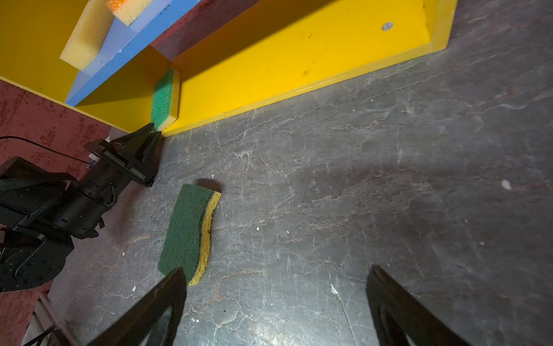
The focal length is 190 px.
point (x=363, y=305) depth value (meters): 0.155
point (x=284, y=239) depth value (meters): 0.204
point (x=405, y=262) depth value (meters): 0.148
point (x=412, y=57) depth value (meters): 0.183
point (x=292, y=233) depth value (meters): 0.201
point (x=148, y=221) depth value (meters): 0.346
